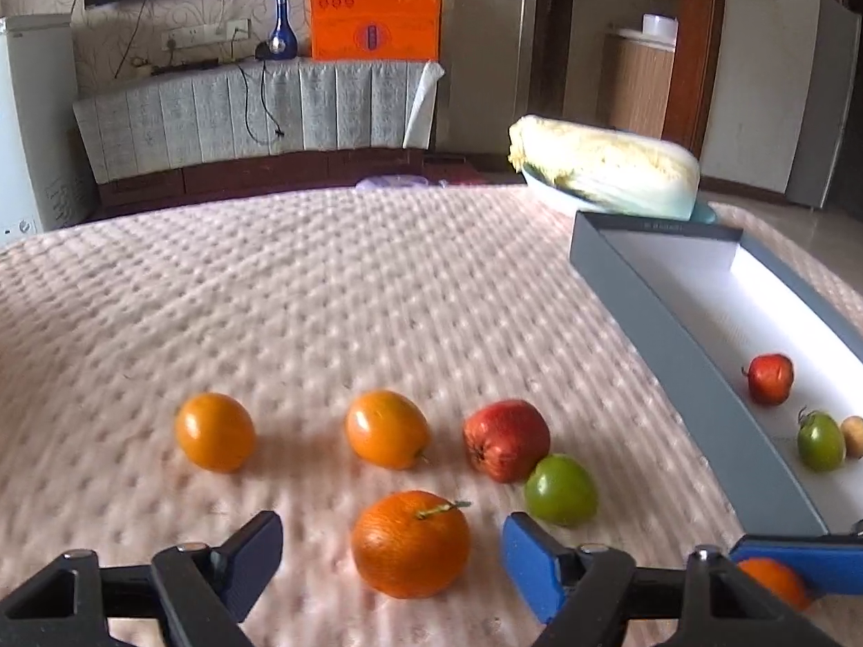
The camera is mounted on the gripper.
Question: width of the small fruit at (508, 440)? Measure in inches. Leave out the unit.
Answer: 1.4

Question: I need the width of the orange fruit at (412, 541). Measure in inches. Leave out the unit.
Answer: 1.6

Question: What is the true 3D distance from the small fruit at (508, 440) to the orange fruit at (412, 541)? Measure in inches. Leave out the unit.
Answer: 2.4

